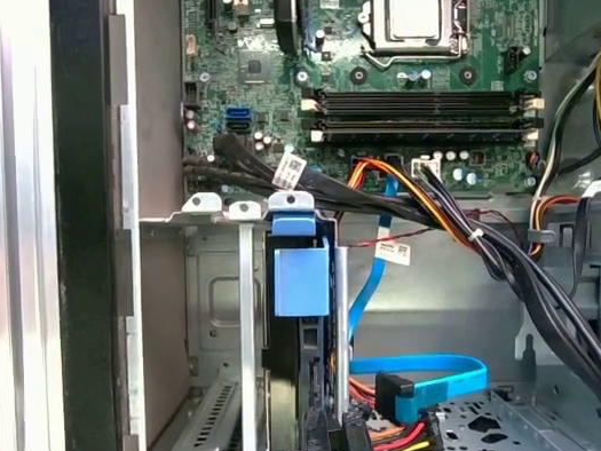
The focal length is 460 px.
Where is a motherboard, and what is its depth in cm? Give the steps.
Pixel: (334, 69)
Opposite edges: (183, 84), (538, 84)
Size in the image = 538 - 183 = 355 px
Real size ≈ 24.1 cm
Depth = focal length × real size / size in the image = 460 × 24.1 / 355 = 31.2 cm
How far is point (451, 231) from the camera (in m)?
0.262
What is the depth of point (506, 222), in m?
0.321
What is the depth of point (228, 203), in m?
0.320
